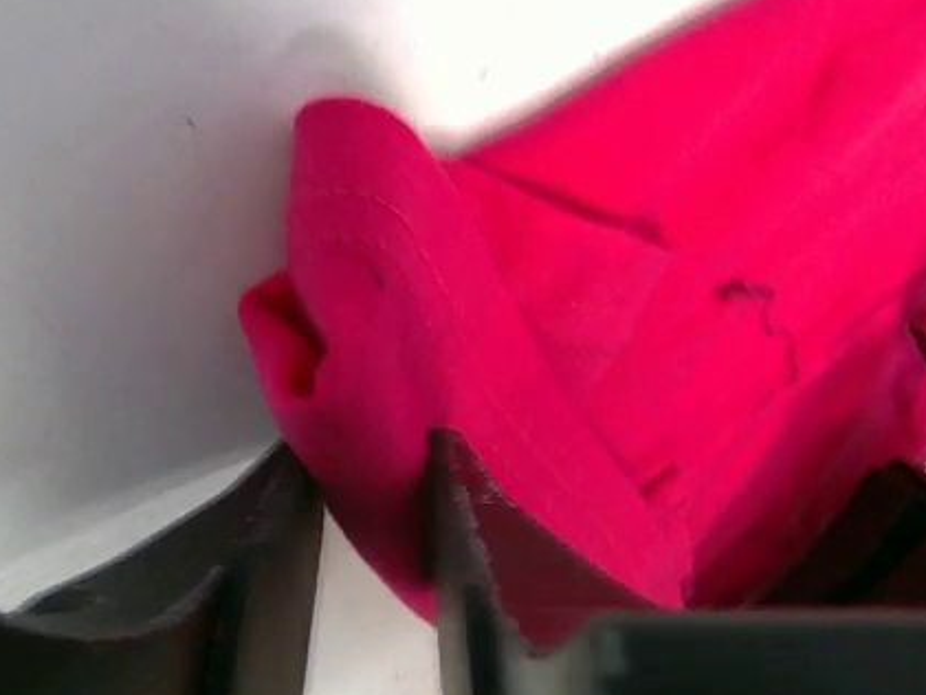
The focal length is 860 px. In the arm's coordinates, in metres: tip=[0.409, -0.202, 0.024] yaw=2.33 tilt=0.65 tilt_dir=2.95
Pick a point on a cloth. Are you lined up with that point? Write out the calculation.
Cloth: pixel (649, 293)
Going straight down, the gripper lands at: (376, 444)
Offset right in the picture ~ 0.068 m
Offset up in the picture ~ 0.010 m
Picture right, in the arm's axes = (cos(yaw), sin(yaw)) = (cos(2.33), sin(2.33)) = (-0.688, 0.725)
Picture up, in the arm's axes = (-sin(yaw), cos(yaw)) = (-0.725, -0.688)
Move = offset right * picture right + offset up * picture up = 0.068 * (-0.688, 0.725) + 0.010 * (-0.725, -0.688) = (-0.054, 0.042) m
Target = tip + move = (0.409, -0.202) + (-0.054, 0.042) = (0.355, -0.160) m
Length of the move = sqrt((-0.054)**2 + 0.042**2) = 0.068 m
Lined up (within 0.02 m)? 0.068 >= 0.02, so no
